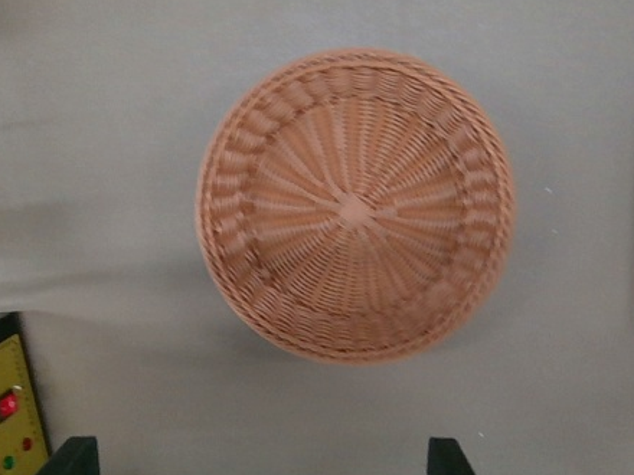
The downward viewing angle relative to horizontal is 80 deg.
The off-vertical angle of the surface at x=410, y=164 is 88 deg.
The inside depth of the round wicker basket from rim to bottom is 47 mm.
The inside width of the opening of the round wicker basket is 274 mm.
